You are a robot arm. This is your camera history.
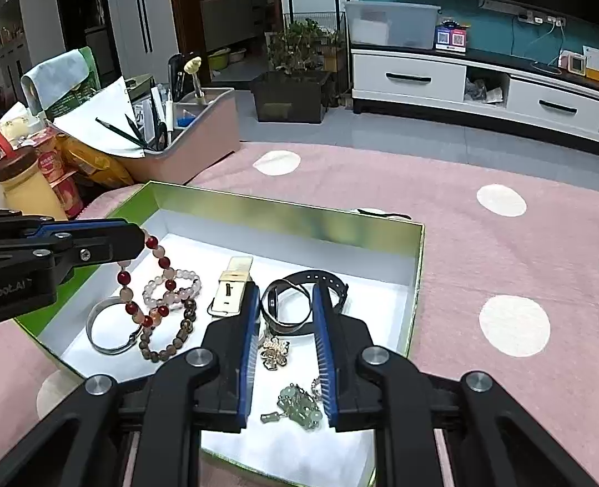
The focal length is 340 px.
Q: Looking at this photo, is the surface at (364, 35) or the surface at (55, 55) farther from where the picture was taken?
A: the surface at (55, 55)
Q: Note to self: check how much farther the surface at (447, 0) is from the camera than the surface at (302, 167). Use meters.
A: 0.94 m
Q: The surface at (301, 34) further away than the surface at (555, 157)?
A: yep
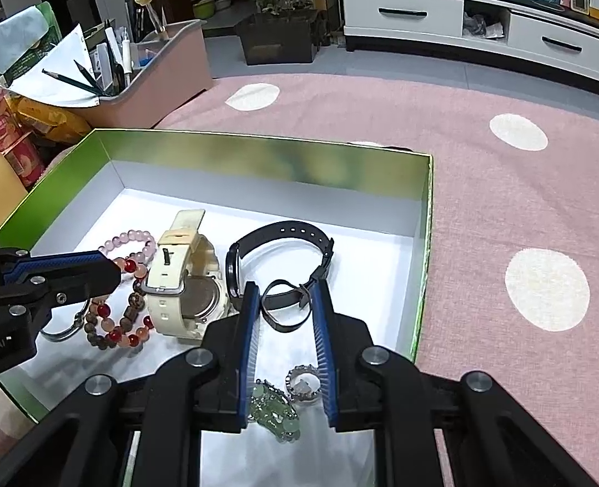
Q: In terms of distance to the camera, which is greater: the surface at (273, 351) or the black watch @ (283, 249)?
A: the black watch @ (283, 249)
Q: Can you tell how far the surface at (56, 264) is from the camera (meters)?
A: 0.13 m
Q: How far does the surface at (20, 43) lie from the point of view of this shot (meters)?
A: 0.35 m
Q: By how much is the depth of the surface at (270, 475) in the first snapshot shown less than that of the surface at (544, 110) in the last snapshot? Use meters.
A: 0.19 m
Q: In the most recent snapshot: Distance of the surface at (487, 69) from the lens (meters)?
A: 1.37 m
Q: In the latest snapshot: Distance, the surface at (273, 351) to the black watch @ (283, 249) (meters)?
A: 0.08 m
